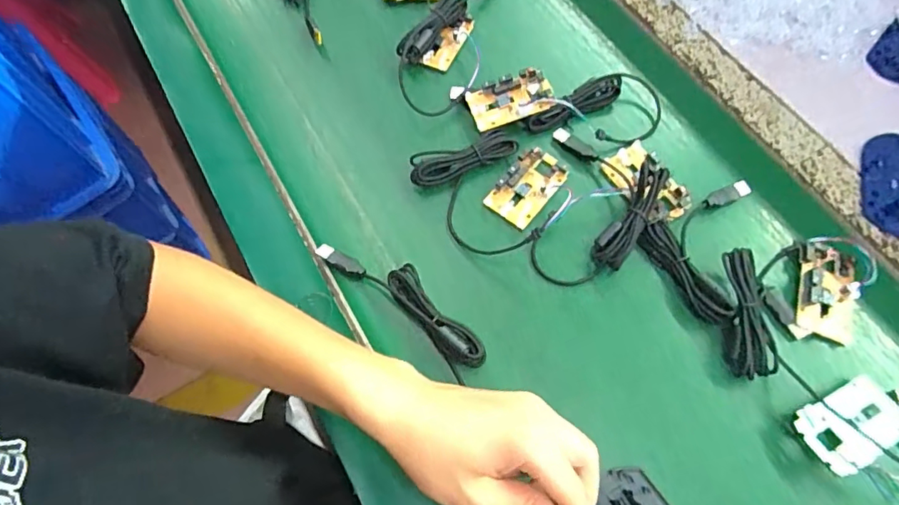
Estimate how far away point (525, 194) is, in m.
0.461
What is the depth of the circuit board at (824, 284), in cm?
41.7
